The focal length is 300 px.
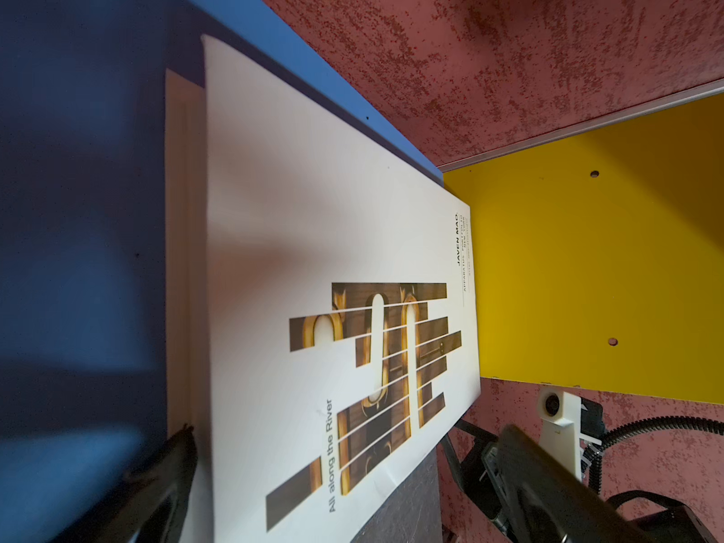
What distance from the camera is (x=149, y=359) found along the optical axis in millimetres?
92

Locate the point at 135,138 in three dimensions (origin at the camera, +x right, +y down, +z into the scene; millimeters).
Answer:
(-72, -40, 93)

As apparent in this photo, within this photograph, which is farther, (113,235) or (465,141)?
(465,141)

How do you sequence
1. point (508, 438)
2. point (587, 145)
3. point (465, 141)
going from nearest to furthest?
1. point (508, 438)
2. point (587, 145)
3. point (465, 141)

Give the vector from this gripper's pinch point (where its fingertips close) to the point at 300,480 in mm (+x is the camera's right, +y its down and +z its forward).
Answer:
(-17, 18, 9)

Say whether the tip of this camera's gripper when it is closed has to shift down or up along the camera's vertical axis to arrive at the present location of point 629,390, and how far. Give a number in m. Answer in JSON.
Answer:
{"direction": "down", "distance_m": 0.035}

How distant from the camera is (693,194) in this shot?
0.230 metres

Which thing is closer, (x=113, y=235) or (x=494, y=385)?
(x=113, y=235)

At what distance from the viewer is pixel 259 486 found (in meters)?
0.092

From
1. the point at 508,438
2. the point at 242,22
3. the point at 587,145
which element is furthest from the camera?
the point at 587,145

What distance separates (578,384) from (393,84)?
13.73 inches

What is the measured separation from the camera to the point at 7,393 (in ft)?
0.222

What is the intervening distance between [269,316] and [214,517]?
54 millimetres

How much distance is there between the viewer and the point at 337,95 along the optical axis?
0.186 metres

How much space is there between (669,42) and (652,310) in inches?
12.18

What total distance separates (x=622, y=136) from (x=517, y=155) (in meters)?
0.074

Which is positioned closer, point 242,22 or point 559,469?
point 559,469

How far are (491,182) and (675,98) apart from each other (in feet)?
1.289

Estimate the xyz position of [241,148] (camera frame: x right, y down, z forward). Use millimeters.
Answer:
(-39, -37, 95)

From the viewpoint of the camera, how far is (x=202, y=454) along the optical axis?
0.085m

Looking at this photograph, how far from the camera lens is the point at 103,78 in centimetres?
8.7

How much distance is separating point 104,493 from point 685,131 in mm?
377

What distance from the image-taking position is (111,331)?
0.085 m

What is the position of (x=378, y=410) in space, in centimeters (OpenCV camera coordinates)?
(0.7, 6.2, 14.5)

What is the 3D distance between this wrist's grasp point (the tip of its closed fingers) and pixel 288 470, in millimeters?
24

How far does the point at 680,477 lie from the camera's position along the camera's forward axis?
483 mm

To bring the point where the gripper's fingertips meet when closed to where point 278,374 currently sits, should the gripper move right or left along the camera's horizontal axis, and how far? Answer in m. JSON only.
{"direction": "left", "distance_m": 0.023}
